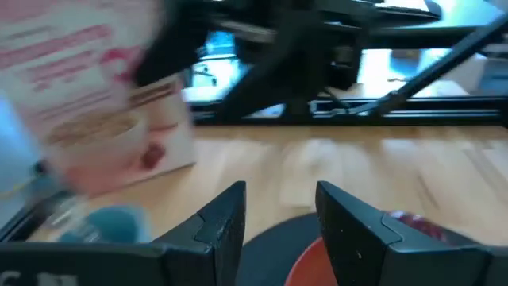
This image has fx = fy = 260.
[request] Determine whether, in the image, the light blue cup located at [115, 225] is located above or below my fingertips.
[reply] In the image, the light blue cup located at [115, 225] is below the fingertips.
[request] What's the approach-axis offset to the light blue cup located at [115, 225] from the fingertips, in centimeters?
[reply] 10.8 centimeters or so.
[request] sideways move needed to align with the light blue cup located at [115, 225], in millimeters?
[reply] Just about 146 millimeters to the left.
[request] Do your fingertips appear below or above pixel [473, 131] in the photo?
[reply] In the photo, the fingertips are below pixel [473, 131].
